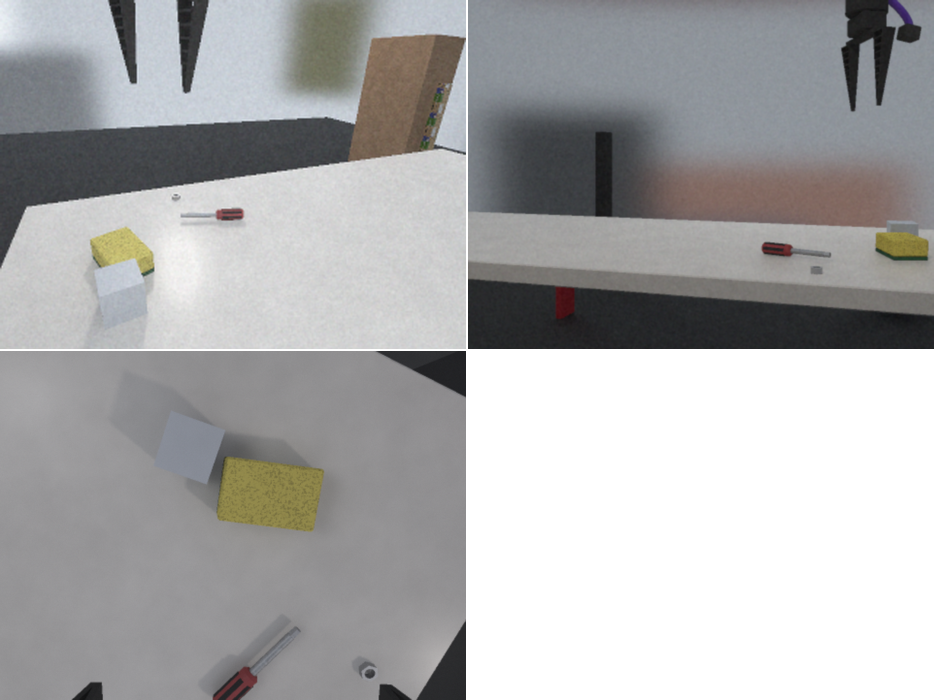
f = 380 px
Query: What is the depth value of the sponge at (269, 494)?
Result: The camera is 33.2 centimetres from the sponge at (269, 494).
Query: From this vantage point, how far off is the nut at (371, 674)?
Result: Depth: 40.4 centimetres.
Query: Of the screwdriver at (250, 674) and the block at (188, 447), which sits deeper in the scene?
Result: The screwdriver, I'd say.
